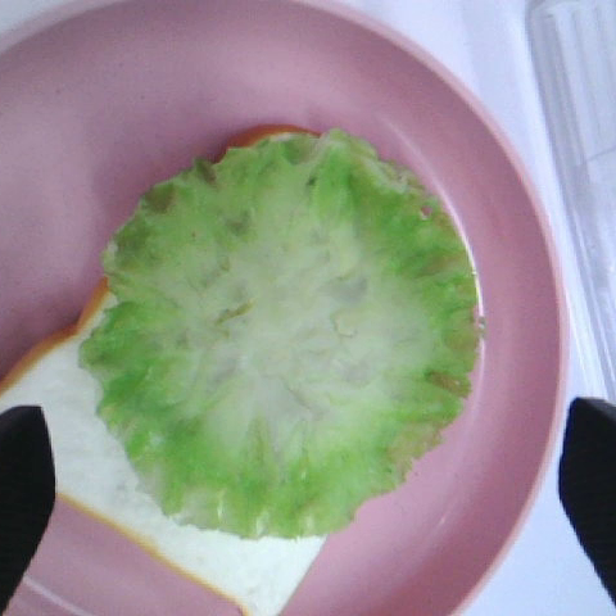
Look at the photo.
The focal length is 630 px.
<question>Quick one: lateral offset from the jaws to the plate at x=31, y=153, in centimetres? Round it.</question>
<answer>left: 7 centimetres</answer>
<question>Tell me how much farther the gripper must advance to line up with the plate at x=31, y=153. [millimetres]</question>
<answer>around 71 millimetres</answer>
